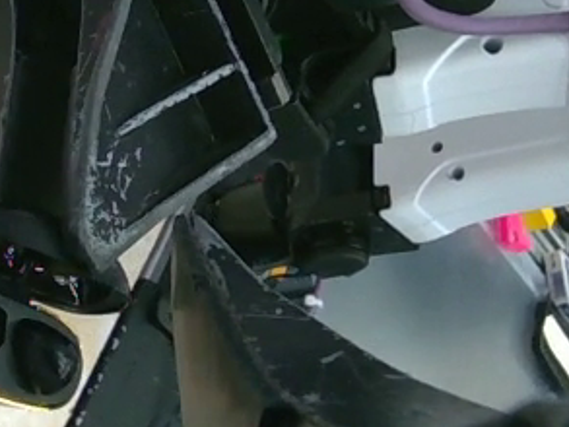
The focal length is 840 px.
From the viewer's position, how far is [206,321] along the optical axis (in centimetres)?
10.2

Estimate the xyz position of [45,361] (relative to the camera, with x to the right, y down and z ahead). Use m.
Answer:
(-0.054, 0.034, 0.186)

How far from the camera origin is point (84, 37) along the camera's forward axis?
0.20 m

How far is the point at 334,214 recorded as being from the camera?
0.51 metres

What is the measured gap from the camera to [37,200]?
0.20 m

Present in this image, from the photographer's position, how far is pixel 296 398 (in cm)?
7.6

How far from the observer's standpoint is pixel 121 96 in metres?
0.20

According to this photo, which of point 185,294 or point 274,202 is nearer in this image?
point 185,294

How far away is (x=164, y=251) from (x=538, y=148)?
0.787ft

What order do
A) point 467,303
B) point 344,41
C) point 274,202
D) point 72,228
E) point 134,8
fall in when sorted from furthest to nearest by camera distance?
point 467,303 → point 274,202 → point 344,41 → point 134,8 → point 72,228

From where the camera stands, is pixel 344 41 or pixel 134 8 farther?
pixel 344 41

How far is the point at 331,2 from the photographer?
1.030 feet

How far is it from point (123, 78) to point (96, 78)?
0.01 m

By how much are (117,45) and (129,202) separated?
39 mm

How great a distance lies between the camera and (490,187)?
477 mm

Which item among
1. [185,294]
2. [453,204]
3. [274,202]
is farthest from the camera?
[274,202]

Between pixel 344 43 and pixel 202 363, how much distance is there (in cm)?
25.7

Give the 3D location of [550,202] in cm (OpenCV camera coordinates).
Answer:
(13.2, -0.7, 47.6)

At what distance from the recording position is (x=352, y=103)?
0.37m

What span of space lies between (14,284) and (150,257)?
1.255 ft

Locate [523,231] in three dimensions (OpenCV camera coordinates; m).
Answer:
(0.238, 0.016, 0.953)

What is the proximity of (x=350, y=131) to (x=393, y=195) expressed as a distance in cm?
10.8
